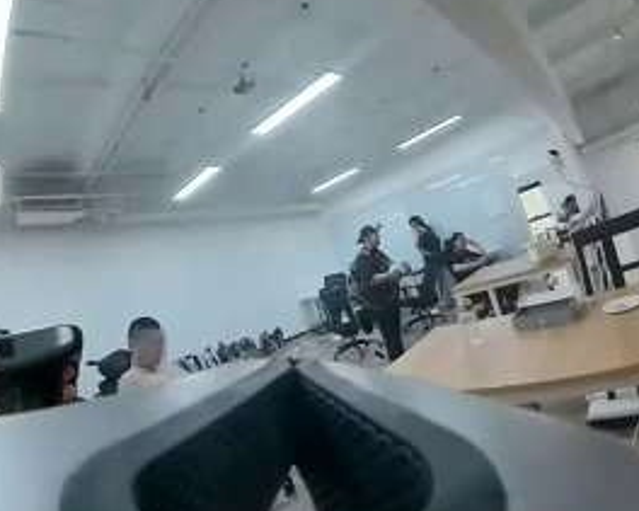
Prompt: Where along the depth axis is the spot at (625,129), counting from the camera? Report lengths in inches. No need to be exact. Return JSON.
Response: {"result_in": 239}

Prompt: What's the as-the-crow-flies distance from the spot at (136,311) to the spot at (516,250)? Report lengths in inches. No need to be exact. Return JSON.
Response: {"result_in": 241}

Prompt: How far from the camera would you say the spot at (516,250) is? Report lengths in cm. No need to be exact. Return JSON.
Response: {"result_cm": 571}

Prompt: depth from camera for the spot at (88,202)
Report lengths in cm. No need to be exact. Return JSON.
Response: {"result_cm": 471}

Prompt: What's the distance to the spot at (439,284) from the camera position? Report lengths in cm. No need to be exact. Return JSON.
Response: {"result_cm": 526}

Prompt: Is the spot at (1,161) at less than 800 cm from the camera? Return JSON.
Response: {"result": true}

